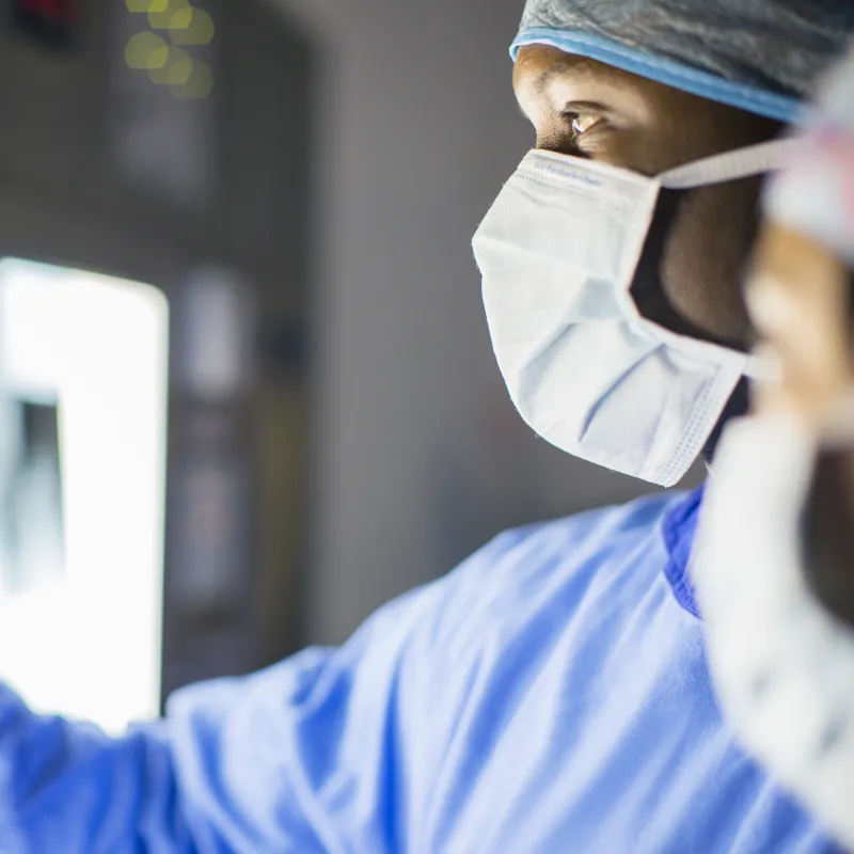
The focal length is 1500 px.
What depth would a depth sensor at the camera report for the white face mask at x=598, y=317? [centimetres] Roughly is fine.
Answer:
59 centimetres.
